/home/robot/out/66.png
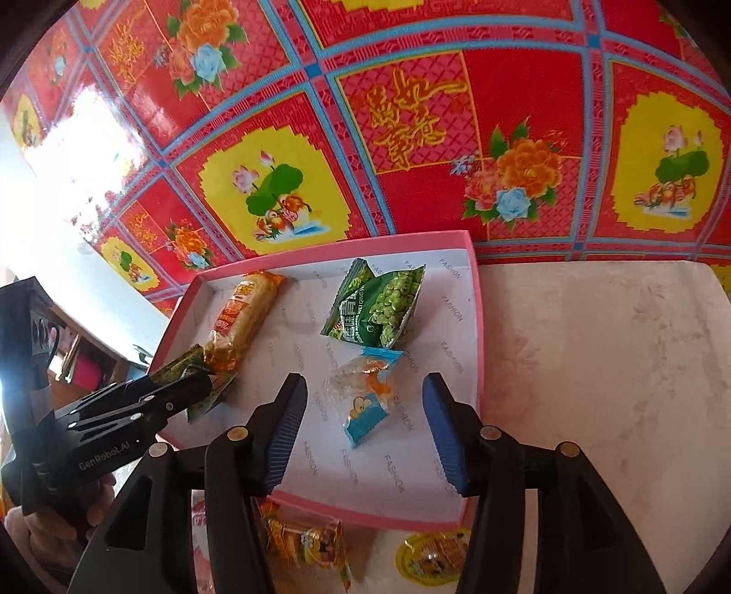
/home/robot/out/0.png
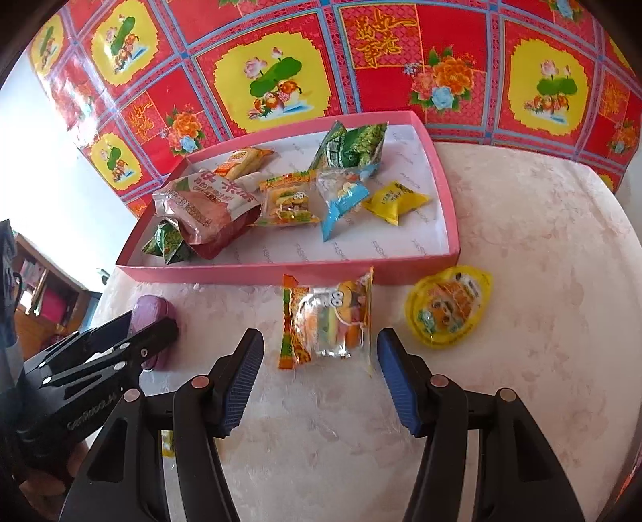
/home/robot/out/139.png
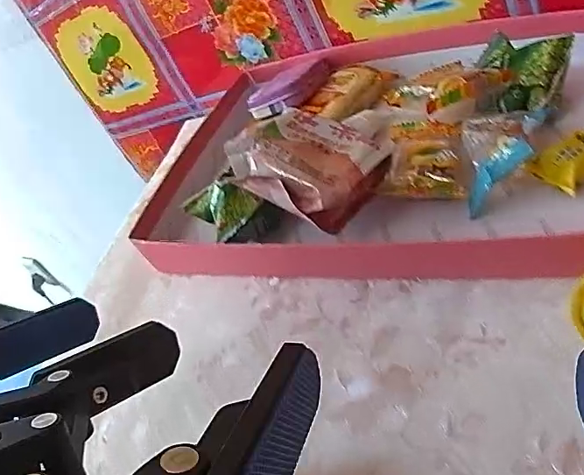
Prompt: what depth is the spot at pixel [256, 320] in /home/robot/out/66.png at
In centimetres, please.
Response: about 22 cm

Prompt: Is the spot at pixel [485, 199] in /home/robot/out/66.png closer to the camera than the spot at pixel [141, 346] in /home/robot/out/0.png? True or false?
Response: false

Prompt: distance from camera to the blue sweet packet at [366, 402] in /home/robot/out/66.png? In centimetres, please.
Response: about 13 cm

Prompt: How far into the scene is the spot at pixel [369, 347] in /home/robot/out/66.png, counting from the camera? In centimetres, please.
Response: about 16 cm

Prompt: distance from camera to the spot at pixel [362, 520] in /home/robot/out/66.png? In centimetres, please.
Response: about 10 cm

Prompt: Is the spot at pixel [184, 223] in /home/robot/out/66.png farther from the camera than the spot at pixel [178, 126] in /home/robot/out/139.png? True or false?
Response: false

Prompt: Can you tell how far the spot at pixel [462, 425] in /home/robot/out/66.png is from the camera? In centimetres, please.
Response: about 8 cm

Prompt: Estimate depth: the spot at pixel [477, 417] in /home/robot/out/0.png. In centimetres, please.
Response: about 6 cm

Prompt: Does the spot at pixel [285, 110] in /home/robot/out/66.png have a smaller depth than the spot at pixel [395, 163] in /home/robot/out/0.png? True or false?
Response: true

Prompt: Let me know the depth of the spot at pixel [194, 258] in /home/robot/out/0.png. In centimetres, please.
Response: about 19 cm

